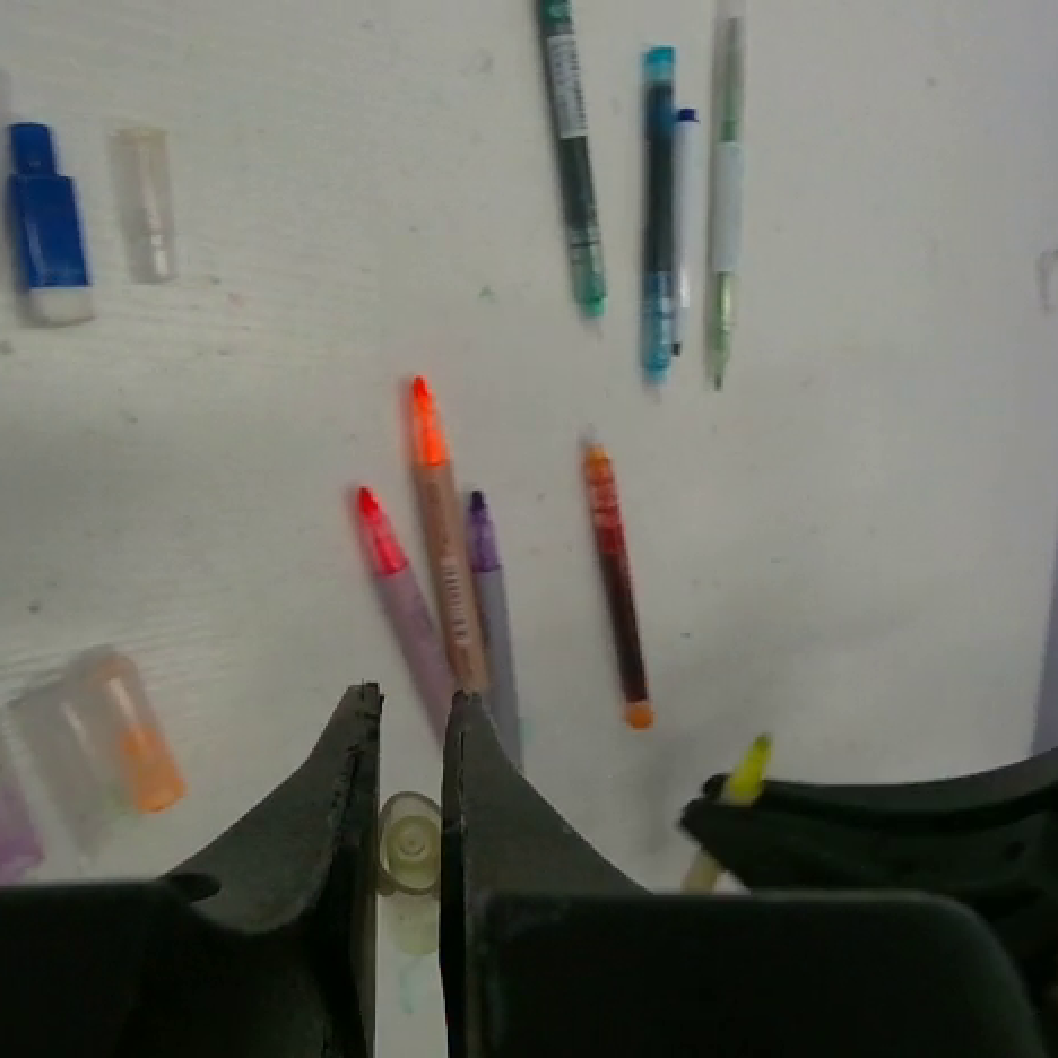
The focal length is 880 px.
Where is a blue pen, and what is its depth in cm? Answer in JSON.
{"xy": [658, 204], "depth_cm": 31.4}
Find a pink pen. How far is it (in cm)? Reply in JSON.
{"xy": [396, 593], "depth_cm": 25.9}
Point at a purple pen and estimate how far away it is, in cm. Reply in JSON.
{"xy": [491, 611], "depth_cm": 28.3}
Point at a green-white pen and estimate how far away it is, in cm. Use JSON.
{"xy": [724, 181], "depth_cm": 34.2}
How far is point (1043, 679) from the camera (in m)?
0.726
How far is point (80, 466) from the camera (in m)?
0.204
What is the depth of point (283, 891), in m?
0.069
